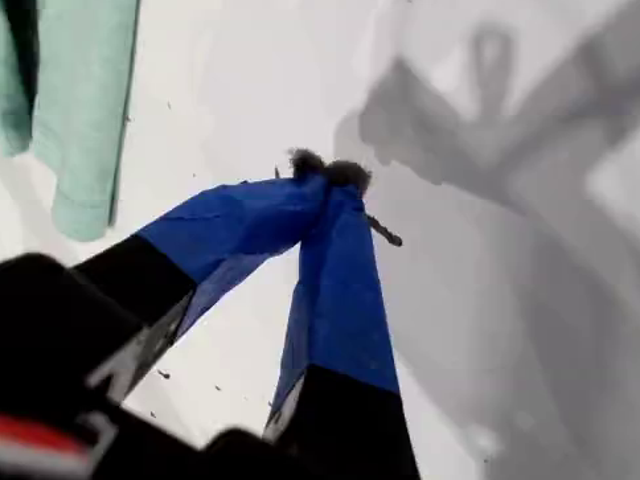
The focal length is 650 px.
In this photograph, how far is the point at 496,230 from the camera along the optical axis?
0.153m

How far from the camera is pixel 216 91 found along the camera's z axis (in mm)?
223

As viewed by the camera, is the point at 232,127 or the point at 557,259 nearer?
the point at 557,259

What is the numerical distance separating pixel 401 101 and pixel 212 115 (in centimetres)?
8.7

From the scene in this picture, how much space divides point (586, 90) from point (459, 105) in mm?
30

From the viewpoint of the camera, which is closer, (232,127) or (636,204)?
(636,204)

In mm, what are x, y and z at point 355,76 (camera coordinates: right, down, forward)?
(9, -44, 174)

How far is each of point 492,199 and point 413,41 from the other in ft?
0.141

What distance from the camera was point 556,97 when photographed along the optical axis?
0.445 ft

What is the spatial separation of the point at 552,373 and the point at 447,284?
33mm

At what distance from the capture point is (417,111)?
0.532 ft

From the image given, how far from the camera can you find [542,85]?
137 mm

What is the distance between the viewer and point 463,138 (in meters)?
0.154

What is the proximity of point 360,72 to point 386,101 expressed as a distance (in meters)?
0.012

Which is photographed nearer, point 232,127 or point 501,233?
point 501,233

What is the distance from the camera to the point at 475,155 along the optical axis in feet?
0.501

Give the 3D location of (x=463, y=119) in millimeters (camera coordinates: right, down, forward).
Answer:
(34, -28, 153)

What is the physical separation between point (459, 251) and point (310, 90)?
0.214ft

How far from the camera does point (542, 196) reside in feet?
0.468

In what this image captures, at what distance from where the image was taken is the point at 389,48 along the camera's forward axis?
6.46 inches

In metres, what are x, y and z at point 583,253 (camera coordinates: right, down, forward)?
(0.056, 0.003, 0.139)
